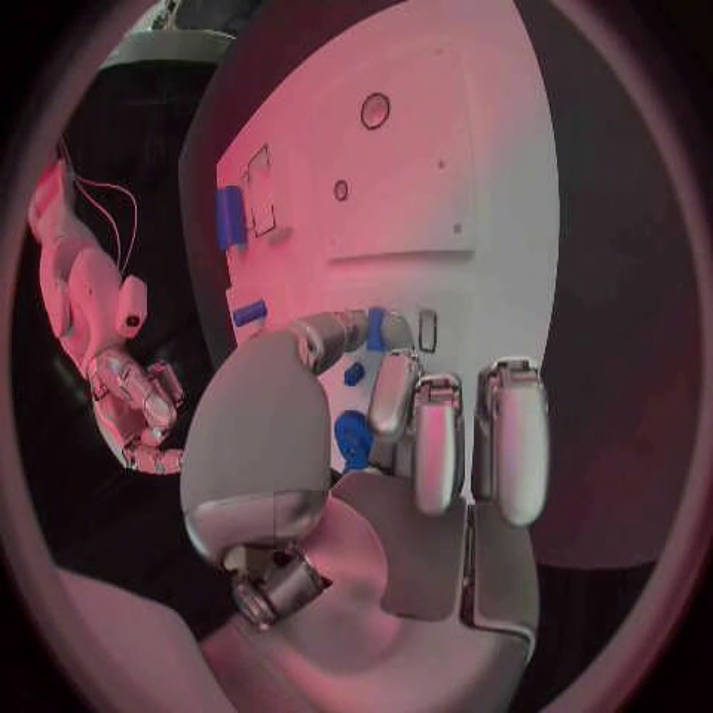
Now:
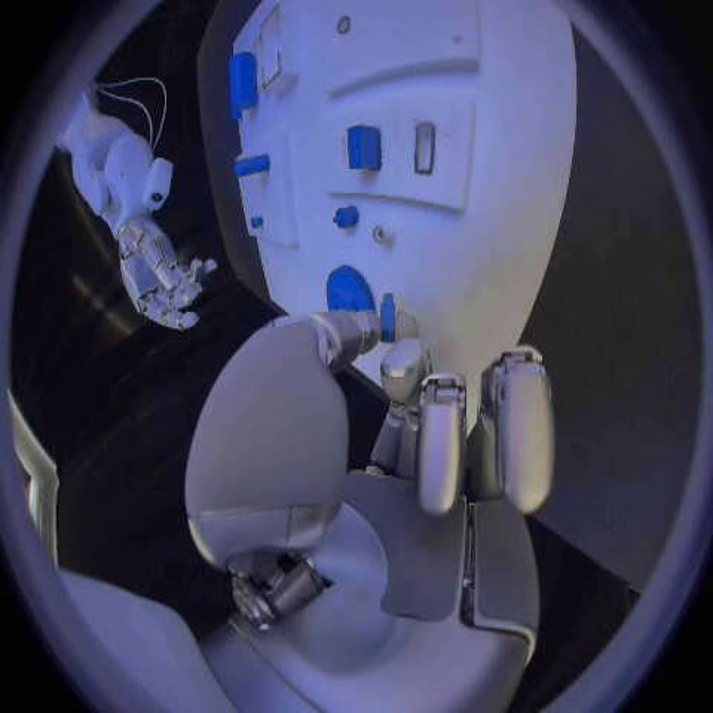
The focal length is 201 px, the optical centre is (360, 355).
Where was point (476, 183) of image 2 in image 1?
[473, 358]
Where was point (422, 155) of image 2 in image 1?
[425, 337]
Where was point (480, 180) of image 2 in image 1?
[477, 356]
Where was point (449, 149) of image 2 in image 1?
[450, 332]
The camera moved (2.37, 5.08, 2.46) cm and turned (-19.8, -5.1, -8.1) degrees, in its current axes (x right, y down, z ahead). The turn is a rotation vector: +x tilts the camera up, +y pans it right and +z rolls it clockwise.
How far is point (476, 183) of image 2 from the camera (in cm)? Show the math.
In image 1: (473, 358)
Lens distortion: too large to triangulate
Depth: about 8.8 cm
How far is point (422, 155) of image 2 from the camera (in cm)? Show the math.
In image 1: (425, 337)
Lens distortion: too large to triangulate
Depth: about 9.7 cm
